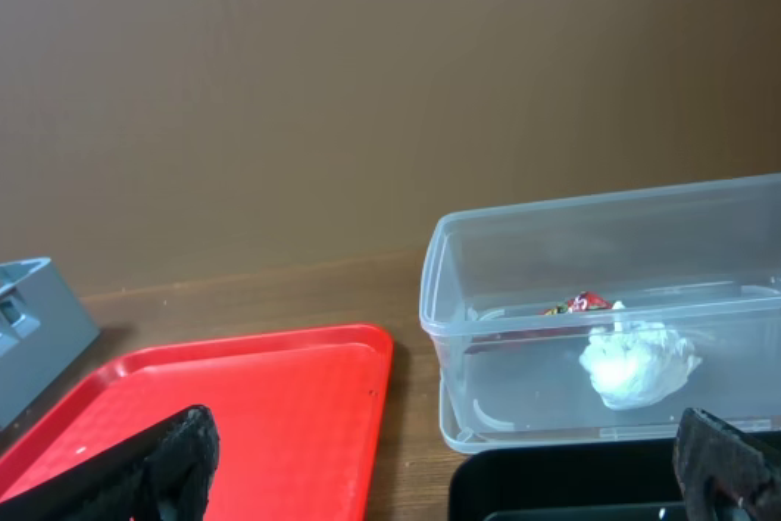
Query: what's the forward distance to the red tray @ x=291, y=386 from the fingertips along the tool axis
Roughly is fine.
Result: About 26 cm along the axis.
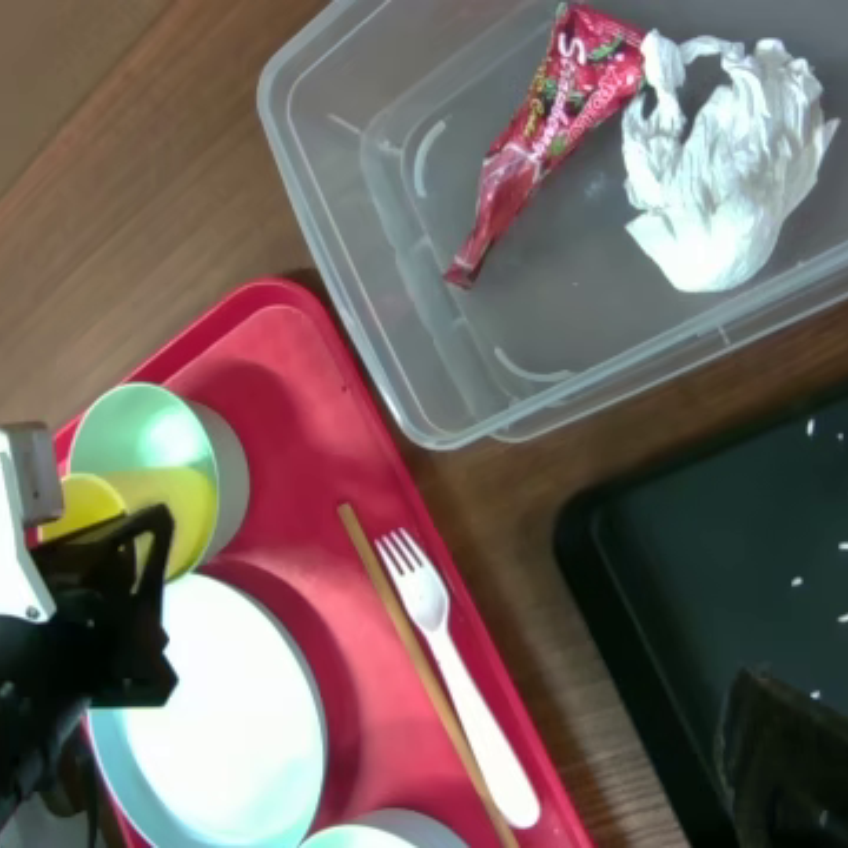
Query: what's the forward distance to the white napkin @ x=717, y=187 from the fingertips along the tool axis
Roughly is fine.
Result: About 24 cm along the axis.
